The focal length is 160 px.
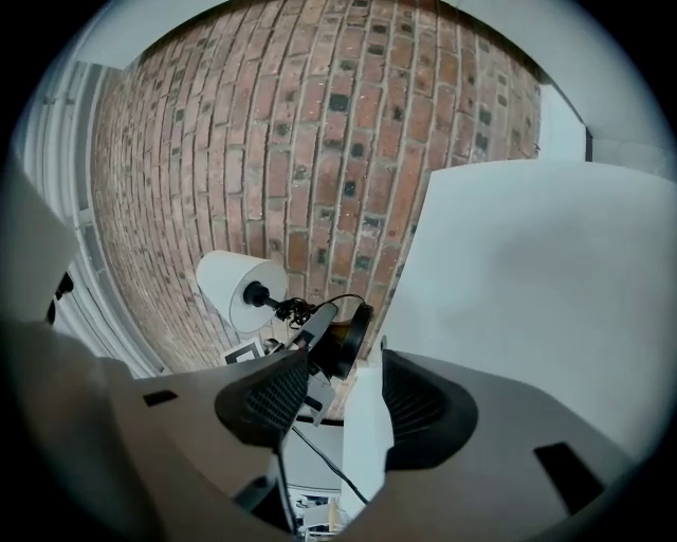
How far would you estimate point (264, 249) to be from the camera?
1.341ft

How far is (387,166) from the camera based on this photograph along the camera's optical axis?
1.016 feet

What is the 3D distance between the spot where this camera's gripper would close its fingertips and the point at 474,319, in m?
0.191

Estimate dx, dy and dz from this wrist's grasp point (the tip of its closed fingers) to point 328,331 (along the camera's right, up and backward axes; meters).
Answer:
(-0.013, -0.043, -0.139)

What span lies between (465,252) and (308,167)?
13.74 inches

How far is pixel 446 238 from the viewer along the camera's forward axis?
0.817 feet

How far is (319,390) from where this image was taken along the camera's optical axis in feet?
0.646

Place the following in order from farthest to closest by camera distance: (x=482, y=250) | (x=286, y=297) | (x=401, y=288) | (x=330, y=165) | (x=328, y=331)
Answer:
1. (x=286, y=297)
2. (x=401, y=288)
3. (x=330, y=165)
4. (x=328, y=331)
5. (x=482, y=250)

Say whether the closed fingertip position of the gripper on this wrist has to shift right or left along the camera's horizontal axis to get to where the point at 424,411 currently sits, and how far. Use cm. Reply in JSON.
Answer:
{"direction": "right", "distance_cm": 5.0}

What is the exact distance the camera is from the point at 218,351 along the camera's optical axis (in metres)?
0.655

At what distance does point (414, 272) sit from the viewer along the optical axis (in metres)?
0.356

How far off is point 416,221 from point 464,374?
0.369 m

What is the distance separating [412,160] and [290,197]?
11.52 inches

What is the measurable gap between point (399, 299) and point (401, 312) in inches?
1.61

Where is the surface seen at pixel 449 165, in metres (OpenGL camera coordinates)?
(0.255, 0.250, -0.294)

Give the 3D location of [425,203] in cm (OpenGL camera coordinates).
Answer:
(19.5, 15.6, -32.8)

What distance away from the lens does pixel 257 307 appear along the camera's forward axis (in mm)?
320

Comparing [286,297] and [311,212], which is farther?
[286,297]

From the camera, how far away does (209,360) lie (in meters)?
0.715

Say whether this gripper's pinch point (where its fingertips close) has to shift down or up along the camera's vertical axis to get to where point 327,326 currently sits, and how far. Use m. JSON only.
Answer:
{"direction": "down", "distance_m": 0.031}

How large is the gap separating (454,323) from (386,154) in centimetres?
35.5

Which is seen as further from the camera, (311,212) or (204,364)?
(204,364)

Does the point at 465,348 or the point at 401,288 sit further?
the point at 401,288

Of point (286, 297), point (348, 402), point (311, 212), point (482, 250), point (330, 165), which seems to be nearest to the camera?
point (482, 250)

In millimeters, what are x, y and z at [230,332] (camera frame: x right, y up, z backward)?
(-471, -261, -574)

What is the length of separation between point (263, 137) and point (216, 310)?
60.7 cm

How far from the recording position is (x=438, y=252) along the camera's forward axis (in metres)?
0.271
